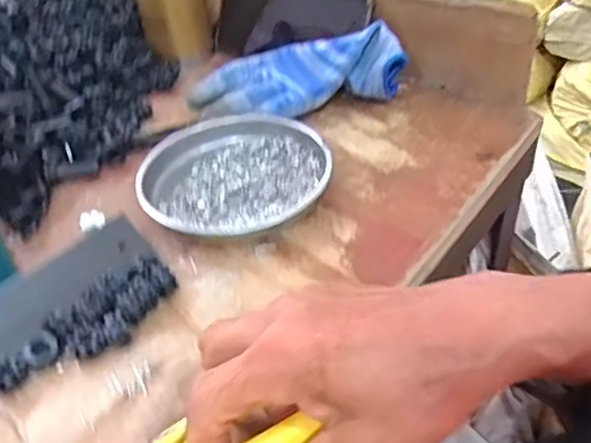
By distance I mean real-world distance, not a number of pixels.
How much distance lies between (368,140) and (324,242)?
0.12 metres

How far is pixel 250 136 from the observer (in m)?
0.47

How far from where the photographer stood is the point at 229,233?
1.263 ft

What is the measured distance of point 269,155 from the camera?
0.45 m

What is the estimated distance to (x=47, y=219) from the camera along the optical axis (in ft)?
1.36

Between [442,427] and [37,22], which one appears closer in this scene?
[442,427]

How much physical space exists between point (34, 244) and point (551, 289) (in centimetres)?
31.8

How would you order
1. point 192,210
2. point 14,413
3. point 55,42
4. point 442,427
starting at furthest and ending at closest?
point 55,42, point 192,210, point 14,413, point 442,427

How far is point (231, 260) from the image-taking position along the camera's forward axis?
370 millimetres

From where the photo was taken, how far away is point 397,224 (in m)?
0.38

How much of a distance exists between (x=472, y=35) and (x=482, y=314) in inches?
12.39

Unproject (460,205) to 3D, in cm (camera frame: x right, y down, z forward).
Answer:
(10.9, -1.1, 39.7)

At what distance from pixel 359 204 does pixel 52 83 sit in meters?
0.29

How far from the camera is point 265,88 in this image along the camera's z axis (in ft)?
1.56

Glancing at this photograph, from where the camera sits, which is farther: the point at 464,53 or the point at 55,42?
the point at 55,42

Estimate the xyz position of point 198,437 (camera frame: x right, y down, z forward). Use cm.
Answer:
(-3.7, 8.3, 23.0)

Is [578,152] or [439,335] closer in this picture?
[439,335]

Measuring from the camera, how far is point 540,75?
62.34 inches

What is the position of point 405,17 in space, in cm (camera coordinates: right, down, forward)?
(9.1, -16.8, 49.5)

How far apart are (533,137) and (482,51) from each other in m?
0.08

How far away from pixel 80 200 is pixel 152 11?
0.22 meters

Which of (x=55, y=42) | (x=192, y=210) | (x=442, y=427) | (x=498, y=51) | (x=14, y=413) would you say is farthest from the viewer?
(x=55, y=42)

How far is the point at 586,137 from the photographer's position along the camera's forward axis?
5.044 feet
